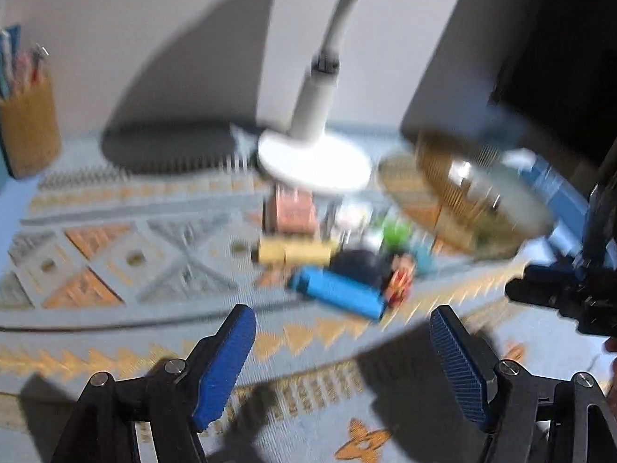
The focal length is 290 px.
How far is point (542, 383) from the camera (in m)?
0.06
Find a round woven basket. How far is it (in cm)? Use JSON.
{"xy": [465, 197], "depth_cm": 31.8}
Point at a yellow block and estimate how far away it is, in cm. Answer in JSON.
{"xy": [294, 250], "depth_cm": 25.6}
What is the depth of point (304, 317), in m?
0.22
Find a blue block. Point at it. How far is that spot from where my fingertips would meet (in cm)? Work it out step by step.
Where the fingertips would meet: at (339, 307), depth ≈ 13.1 cm
Blue block: at (338, 293), depth ≈ 23.6 cm
Forward = object depth - fingertip depth = 23.6 - 13.1 = 10.5 cm
Right of the fingertips ≈ -0.1 cm
Down from the fingertips ≈ 1.6 cm
Straight-line distance = √(forward² + right² + down²) = √(10.5² + (-0.1)² + 1.6²) = 10.6 cm
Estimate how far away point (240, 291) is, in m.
0.22
